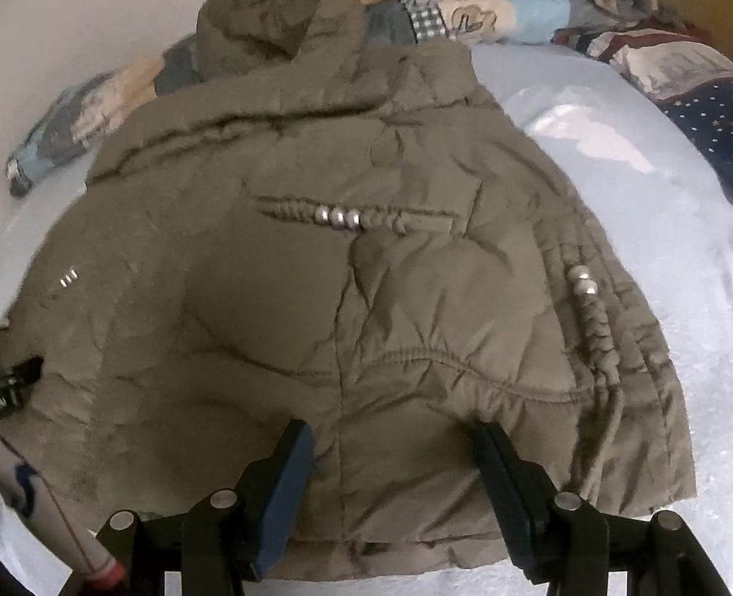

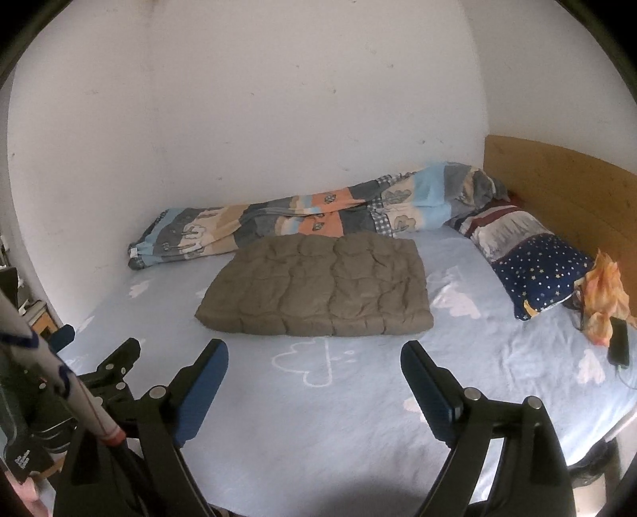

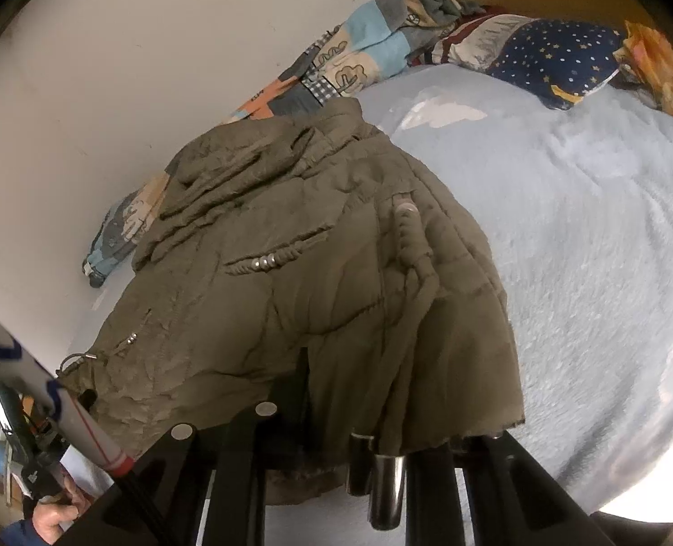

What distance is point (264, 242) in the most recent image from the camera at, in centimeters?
23.7 cm
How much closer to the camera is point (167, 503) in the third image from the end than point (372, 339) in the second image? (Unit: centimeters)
36.3 cm
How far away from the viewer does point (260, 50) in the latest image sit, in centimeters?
85.0 cm
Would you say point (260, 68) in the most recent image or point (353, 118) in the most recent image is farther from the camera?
point (260, 68) in the most recent image
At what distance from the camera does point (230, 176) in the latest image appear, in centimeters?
34.8 cm
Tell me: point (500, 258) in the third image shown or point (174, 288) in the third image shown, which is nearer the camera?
point (500, 258) in the third image shown
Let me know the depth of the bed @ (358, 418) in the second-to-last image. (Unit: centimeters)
33.7 cm
